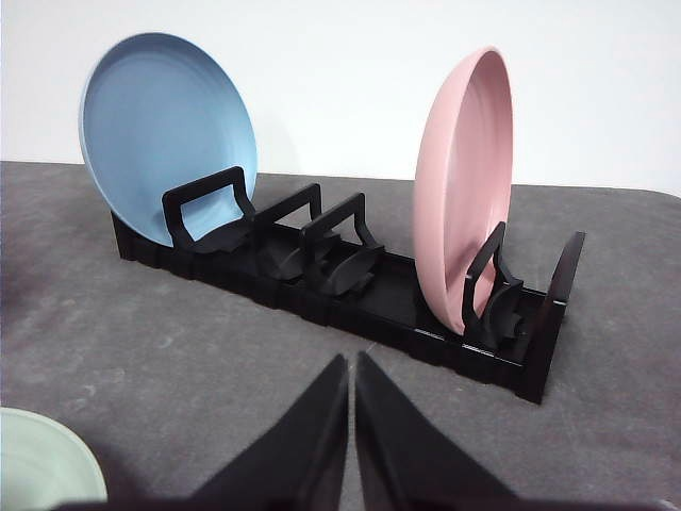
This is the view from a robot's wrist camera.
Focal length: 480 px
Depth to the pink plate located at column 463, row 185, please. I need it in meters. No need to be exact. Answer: About 0.39 meters.
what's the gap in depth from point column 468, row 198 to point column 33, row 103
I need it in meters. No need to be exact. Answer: About 0.32 meters.
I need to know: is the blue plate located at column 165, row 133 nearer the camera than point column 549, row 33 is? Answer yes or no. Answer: Yes.
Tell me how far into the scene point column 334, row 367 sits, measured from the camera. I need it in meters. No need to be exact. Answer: About 0.11 meters.
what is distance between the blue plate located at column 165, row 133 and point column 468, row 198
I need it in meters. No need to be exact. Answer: About 0.30 meters.
